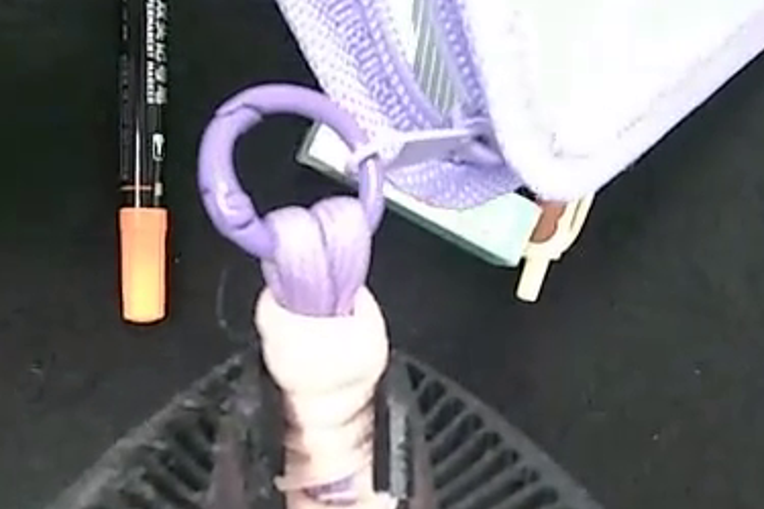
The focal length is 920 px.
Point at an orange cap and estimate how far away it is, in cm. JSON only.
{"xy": [143, 227], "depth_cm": 20.8}
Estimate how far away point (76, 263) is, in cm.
21.3
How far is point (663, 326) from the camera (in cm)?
25.9
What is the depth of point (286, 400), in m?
0.125
